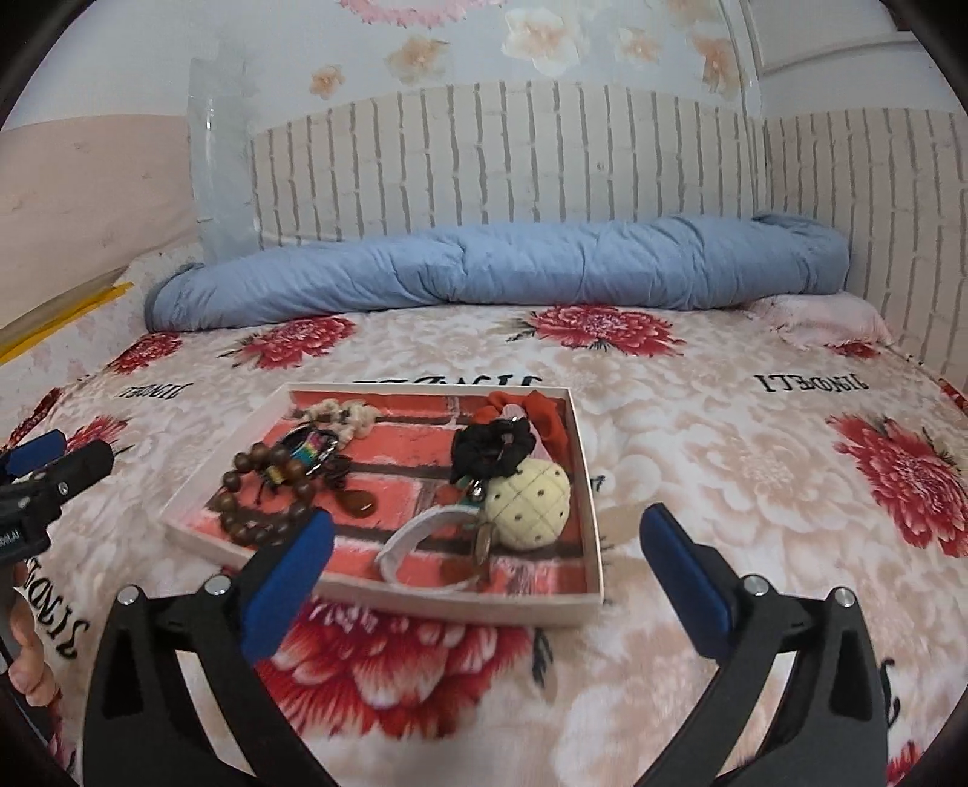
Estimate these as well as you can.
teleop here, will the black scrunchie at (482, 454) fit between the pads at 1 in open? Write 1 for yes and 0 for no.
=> 0
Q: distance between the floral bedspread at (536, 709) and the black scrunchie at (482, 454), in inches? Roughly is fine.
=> Best guess: 7 in.
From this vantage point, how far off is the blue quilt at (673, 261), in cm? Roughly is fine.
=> I'd estimate 68 cm.
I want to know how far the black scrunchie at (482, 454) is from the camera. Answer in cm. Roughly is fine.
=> Maybe 26 cm.
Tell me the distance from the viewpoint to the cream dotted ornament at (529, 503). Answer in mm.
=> It's about 230 mm away.
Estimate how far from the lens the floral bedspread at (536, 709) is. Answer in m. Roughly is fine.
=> Looks like 0.14 m.
